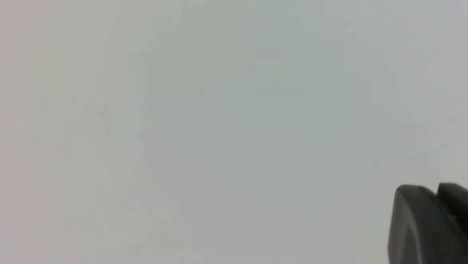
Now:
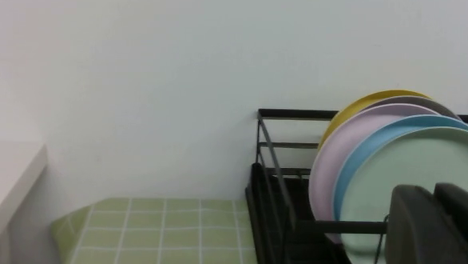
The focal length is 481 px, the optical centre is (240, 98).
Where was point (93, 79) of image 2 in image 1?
out of view
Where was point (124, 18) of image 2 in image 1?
out of view
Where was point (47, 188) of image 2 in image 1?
out of view
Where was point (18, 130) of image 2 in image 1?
out of view
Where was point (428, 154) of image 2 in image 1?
out of view
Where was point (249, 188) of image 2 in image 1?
out of view
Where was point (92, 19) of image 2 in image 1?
out of view
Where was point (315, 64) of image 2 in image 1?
out of view
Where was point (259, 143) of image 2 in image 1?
out of view
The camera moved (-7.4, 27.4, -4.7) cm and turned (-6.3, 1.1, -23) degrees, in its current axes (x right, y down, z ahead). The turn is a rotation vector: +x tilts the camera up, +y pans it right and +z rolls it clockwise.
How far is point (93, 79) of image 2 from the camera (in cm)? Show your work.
Match in image 1: out of view, so can't triangulate
Depth ≈ 71.4 cm
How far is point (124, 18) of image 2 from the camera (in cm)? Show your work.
Match in image 1: out of view, so can't triangulate
Depth ≈ 68.9 cm
